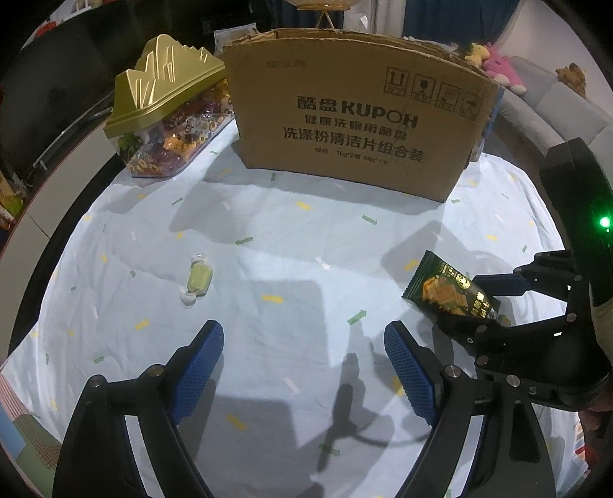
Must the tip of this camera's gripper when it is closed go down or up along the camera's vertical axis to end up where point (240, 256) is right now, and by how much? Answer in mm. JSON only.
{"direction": "up", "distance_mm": 38}

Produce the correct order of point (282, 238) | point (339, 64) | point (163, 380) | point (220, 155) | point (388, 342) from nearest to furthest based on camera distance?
point (163, 380) < point (388, 342) < point (339, 64) < point (282, 238) < point (220, 155)

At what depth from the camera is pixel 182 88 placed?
0.206 meters

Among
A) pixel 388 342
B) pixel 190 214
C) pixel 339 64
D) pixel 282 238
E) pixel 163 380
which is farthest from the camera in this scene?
pixel 190 214

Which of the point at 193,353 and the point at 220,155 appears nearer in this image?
the point at 193,353

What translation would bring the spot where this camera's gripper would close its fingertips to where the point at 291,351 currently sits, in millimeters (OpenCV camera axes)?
(-8, 27, 22)

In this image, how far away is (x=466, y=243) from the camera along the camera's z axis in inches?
7.69

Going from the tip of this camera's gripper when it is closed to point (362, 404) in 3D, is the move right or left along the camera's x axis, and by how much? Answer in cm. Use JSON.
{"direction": "right", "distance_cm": 3.9}

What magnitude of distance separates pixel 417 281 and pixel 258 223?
14.6 cm

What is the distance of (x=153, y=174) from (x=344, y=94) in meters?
0.259

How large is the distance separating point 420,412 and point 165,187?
32.2cm

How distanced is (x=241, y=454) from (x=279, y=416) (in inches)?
1.62

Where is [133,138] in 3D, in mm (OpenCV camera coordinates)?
(-214, -153, 207)

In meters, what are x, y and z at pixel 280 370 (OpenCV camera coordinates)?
(-0.016, 0.074, 0.146)

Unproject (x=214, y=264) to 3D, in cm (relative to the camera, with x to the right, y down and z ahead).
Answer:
(-7.6, 0.3, 19.0)

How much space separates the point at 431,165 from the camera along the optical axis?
0.614 ft

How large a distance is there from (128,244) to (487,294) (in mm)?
354

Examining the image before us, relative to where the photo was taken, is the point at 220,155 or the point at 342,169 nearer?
the point at 342,169

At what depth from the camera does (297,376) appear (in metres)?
0.143

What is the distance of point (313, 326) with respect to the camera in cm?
16.2

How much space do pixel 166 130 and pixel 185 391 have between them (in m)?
0.284

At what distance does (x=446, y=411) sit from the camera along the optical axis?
0.166ft

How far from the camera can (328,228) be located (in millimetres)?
206

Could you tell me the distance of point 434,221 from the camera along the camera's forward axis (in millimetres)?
209

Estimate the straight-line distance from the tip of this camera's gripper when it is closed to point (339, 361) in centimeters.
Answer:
4.5

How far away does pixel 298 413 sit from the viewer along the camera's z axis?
0.426ft
